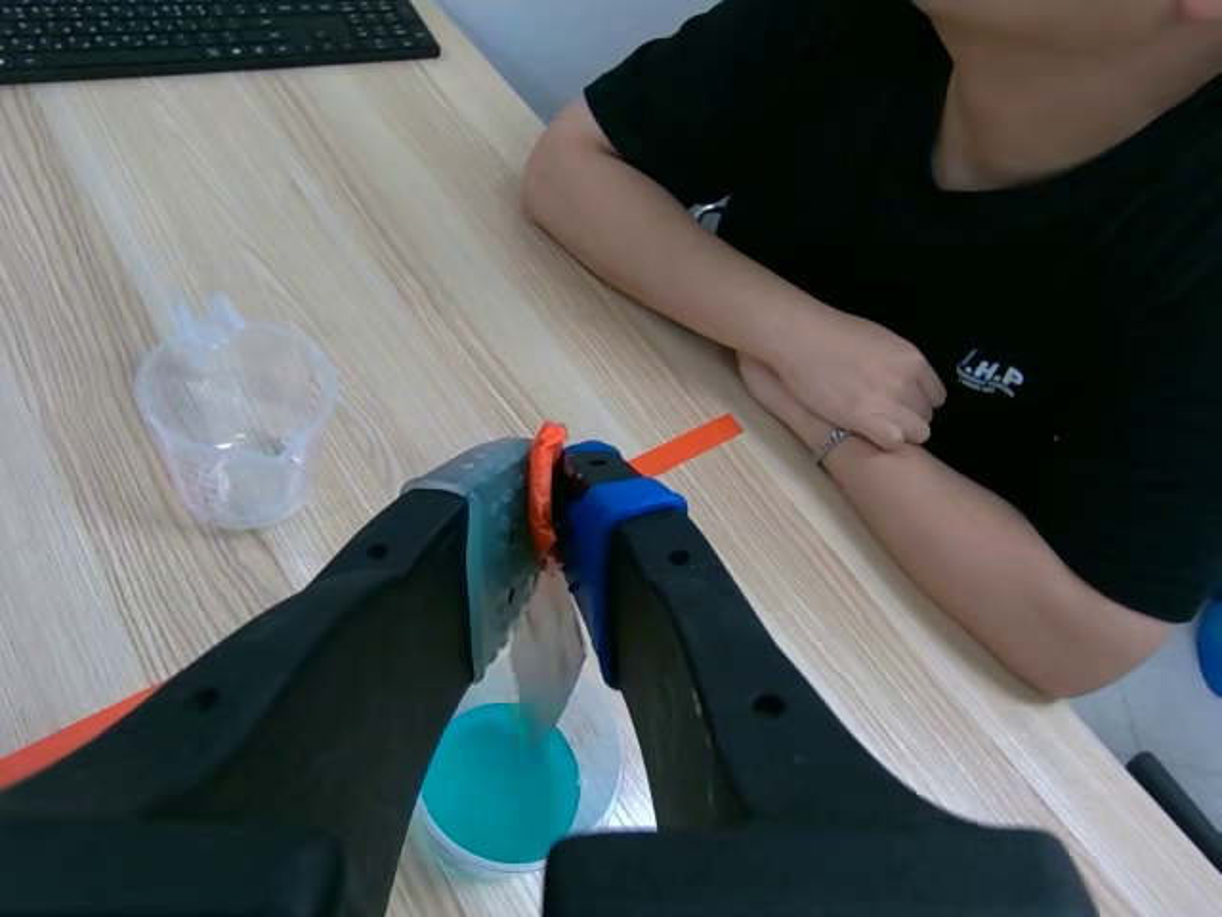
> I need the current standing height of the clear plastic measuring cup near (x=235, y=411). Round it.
4 inches.
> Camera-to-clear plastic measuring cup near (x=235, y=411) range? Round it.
18 inches.
